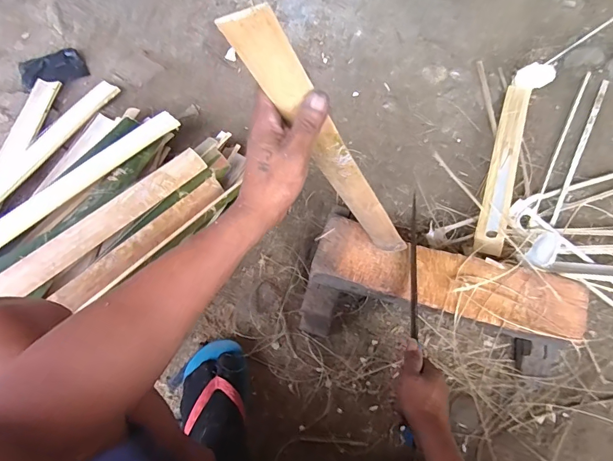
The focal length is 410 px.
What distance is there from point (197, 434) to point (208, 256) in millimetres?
408

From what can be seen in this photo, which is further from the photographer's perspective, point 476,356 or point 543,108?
point 543,108

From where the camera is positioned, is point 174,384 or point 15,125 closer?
point 174,384

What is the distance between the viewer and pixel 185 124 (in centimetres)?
86.4

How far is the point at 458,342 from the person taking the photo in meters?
0.73

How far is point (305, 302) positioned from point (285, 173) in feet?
1.29

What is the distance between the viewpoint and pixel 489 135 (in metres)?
0.92

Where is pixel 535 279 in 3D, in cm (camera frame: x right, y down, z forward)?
(37.2, 8.0, 65.9)

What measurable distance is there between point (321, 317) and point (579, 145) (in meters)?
0.71

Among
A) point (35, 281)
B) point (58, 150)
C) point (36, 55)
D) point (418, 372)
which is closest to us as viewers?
point (418, 372)

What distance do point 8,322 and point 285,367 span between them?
0.46 m

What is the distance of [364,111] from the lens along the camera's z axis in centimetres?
94.8

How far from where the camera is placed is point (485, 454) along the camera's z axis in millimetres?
660

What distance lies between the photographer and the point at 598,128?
0.94 metres

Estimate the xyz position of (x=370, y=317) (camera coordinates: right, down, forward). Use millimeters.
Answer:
(117, 157, 740)

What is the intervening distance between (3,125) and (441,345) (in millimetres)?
971

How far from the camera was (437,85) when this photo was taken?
95.8 cm

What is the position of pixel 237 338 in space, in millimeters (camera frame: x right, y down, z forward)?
(-119, 187, 712)

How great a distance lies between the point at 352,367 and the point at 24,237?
1.863ft

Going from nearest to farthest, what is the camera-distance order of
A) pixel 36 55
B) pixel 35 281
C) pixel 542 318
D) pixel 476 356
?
pixel 35 281 → pixel 542 318 → pixel 476 356 → pixel 36 55

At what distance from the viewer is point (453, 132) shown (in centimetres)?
92.8

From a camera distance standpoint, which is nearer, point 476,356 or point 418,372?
point 418,372

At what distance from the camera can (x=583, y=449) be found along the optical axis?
0.68m
